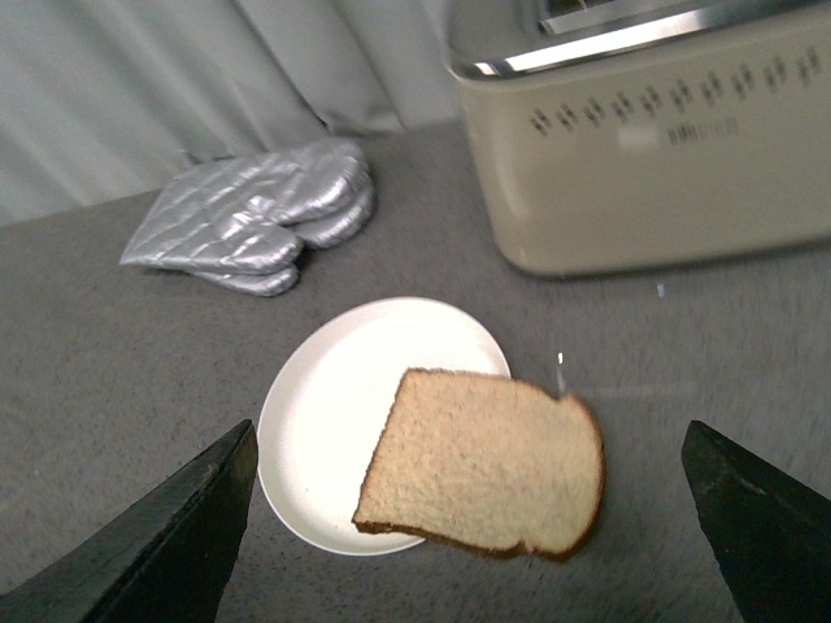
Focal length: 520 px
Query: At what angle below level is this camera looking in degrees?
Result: 50 degrees
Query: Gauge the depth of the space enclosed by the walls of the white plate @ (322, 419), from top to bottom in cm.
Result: 1.6 cm
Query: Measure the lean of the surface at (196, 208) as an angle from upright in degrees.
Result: 89 degrees
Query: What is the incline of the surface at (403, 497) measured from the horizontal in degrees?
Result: 3 degrees
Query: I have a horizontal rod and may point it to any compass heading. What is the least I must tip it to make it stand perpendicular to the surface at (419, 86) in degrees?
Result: 5 degrees
